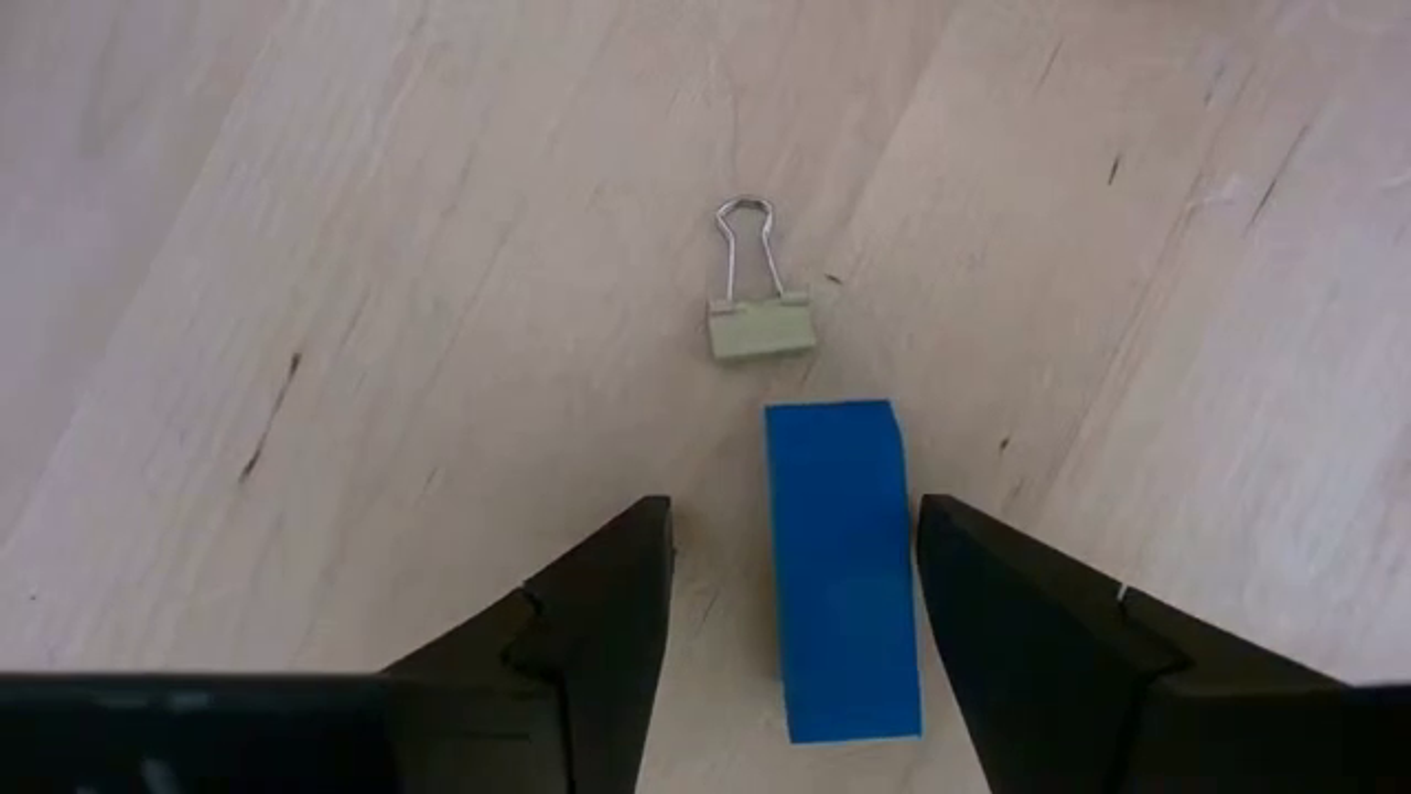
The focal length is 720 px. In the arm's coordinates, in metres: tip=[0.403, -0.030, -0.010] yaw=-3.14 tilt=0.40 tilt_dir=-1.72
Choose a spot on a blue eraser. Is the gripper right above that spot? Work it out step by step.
Blue eraser: pixel (841, 514)
Spot straight below the gripper: (778, 529)
Offset right in the image ≈ 0.008 m
Offset up in the image ≈ 0.003 m
Image right, in the arm's axes = (cos(yaw), sin(yaw)) = (cos(-3.14), sin(-3.14)) = (-1.000, -0.002)
Image up, in the arm's axes = (-sin(yaw), cos(yaw)) = (0.002, -1.000)
Move = offset right × image right + offset up × image up = 0.008 × (-1.000, -0.002) + 0.003 × (0.002, -1.000) = (-0.008, -0.003) m
Target = tip + move = (0.403, -0.030) + (-0.008, -0.003) = (0.395, -0.033) m
Distance to move = √((-0.008)² + (-0.003)²) = 0.009 m
Lined up (within 0.02 m)? 0.009 < 0.02, so yes
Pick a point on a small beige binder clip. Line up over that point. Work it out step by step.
Small beige binder clip: pixel (761, 329)
Spot straight below the gripper: (778, 529)
Offset right in the image ≈ -0.003 m
Offset up in the image ≈ 0.030 m
Image right, in the arm's axes = (cos(yaw), sin(yaw)) = (cos(-3.14), sin(-3.14)) = (-1.000, -0.002)
Image up, in the arm's axes = (-sin(yaw), cos(yaw)) = (0.002, -1.000)
Move = offset right × image right + offset up × image up = -0.003 × (-1.000, -0.002) + 0.030 × (0.002, -1.000) = (0.003, -0.030) m
Target = tip + move = (0.403, -0.030) + (0.003, -0.030) = (0.406, -0.060) m
Distance to move = √(0.003² + (-0.030)²) = 0.030 m
Already lined up (within 0.02 m)? 0.030 ≥ 0.02, so no
